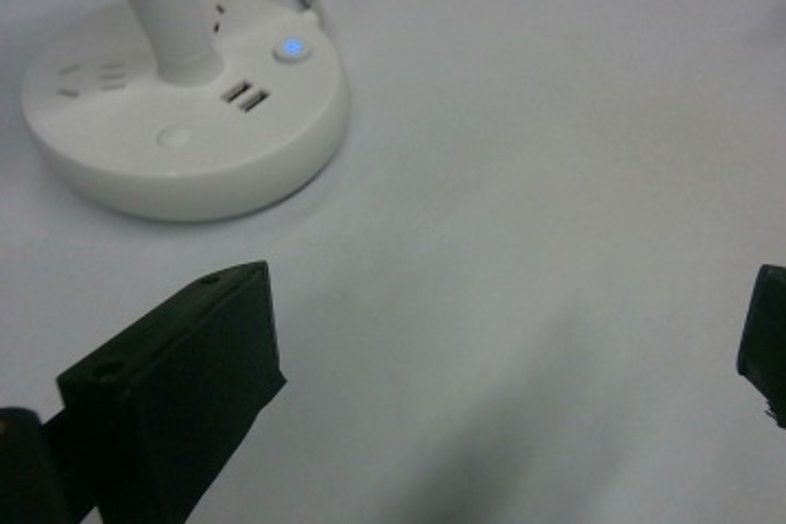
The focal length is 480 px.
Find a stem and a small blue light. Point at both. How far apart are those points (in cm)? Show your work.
Stem: pixel (180, 38), depth ≈ 16.9 cm
Small blue light: pixel (291, 46), depth ≈ 20.3 cm
Offset in the image plane ≈ 3.0 cm
Depth offset = 20.3 - 16.9 = 3.4 cm
Straight-line distance = √(offset in the image plane² + depth offset²) = √(3.0² + 3.4²) = 4.5 cm
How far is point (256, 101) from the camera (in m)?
0.185
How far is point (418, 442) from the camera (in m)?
0.153
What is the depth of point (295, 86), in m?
0.192
